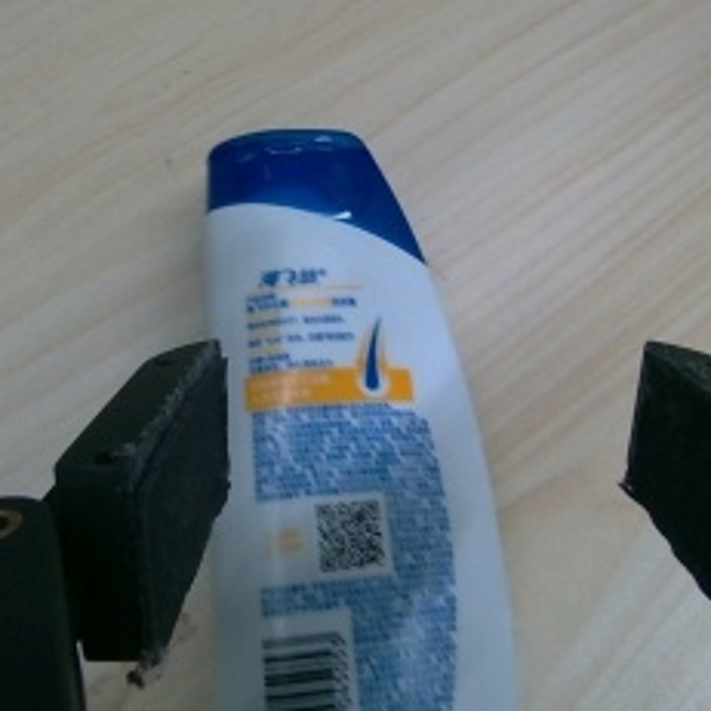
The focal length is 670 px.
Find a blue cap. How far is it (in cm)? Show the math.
Location: (297, 167)
Endpoints: (214, 154), (396, 199)
Size in pixels = √((396 - 214)² + (199 - 154)²) = 187 px
Physical size ≈ 4.6 cm
Depth = focal length × physical size / size in pixels = 670 × 4.6 / 187 = 16.5 cm
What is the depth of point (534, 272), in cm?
19.1
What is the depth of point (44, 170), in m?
0.193
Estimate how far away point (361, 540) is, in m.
0.126
